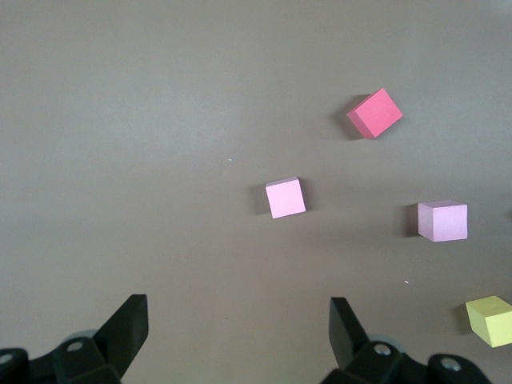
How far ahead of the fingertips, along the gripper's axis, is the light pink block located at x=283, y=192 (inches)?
About 15.6 inches.

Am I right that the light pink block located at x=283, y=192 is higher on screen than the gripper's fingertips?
Yes.

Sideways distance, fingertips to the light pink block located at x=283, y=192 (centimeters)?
Right 5.4 centimeters.

